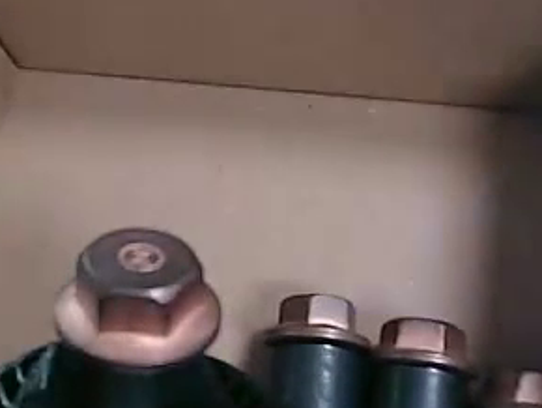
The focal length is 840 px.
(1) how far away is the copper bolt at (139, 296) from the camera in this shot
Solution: About 107 mm from the camera.
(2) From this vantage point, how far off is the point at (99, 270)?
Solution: 110 mm from the camera.
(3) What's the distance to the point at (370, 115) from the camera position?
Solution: That's 202 mm.
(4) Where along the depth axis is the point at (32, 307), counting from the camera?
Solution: The point at (32, 307) sits about 192 mm away.
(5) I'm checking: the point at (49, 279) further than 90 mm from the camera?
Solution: Yes
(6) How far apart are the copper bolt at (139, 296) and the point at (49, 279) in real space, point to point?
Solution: Looks like 95 mm.
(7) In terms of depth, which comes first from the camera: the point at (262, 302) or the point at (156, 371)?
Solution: Closer: the point at (156, 371)
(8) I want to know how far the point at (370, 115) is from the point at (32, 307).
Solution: ~91 mm
